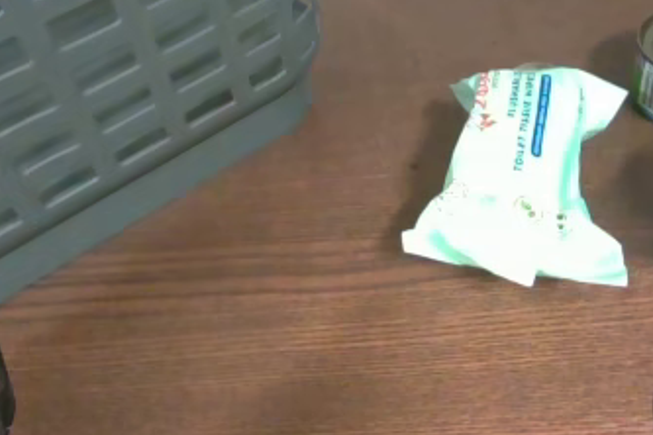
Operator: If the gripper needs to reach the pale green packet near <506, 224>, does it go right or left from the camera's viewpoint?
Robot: right
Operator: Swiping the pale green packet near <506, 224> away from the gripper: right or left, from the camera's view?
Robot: right
